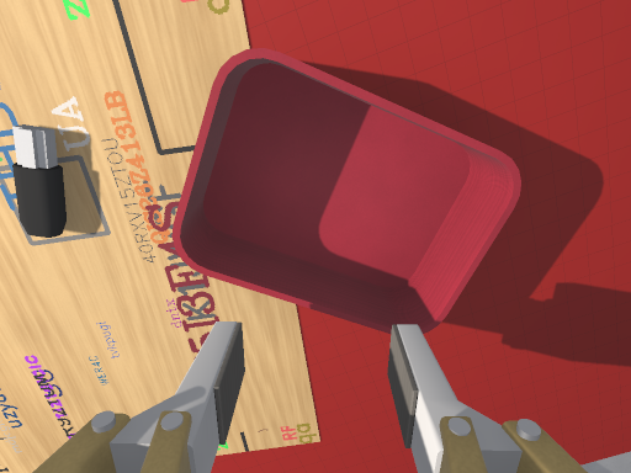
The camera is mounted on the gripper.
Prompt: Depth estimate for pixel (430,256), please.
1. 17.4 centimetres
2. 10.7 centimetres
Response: 1

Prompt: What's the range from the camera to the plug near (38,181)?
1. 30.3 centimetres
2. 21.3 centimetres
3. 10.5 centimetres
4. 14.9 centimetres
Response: 4

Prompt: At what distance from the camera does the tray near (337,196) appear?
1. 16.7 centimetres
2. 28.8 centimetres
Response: 1

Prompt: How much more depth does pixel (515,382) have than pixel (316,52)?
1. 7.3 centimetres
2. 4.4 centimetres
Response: 1

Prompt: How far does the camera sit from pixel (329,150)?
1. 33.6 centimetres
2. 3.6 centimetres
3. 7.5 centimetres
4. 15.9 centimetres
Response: 4

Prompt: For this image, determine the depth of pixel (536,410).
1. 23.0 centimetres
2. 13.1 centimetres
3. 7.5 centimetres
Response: 1

